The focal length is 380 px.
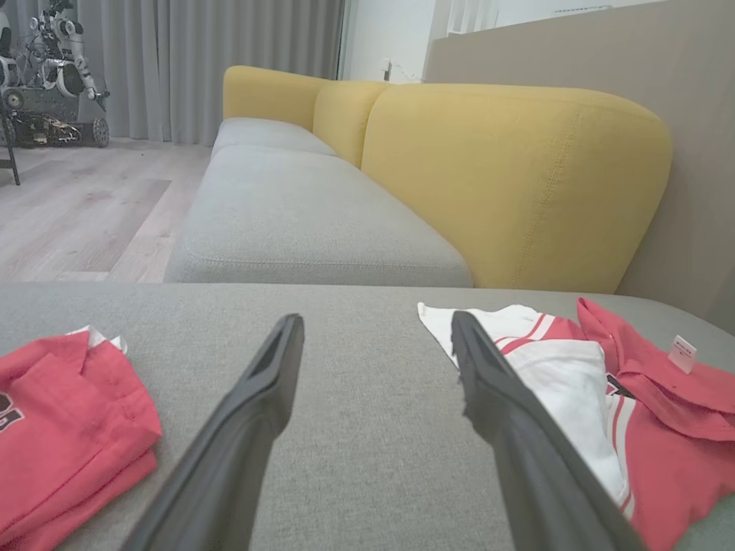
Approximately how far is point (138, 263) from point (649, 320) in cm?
134.4

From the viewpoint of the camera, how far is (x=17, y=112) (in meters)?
2.343

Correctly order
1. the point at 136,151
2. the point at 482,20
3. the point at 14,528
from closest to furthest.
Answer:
the point at 14,528 → the point at 482,20 → the point at 136,151

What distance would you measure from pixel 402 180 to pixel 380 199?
0.780 feet

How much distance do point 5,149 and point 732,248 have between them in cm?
339.3

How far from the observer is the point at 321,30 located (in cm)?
323.6

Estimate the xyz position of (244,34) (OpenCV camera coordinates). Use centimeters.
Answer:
(-100.0, -197.3, 310.0)

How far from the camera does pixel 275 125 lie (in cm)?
232.5

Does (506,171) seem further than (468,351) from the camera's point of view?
Yes

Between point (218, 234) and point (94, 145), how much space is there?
276.2cm

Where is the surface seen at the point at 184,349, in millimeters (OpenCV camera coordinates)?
(-154, 62, 313)

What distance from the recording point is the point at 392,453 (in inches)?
9.63

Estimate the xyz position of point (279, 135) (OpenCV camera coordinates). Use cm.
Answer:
(-43.8, -69.4, 189.1)

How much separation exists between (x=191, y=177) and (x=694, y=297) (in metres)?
2.397

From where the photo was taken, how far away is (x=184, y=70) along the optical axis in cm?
309.1

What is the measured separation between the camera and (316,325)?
1.224 feet

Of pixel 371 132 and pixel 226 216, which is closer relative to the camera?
pixel 226 216

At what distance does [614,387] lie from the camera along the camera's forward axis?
0.301 m

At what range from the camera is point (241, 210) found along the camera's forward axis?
2.377 feet

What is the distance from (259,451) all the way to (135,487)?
187mm

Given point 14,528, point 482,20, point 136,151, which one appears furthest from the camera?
point 136,151

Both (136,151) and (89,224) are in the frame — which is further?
(136,151)

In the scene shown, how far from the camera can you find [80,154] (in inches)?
94.73
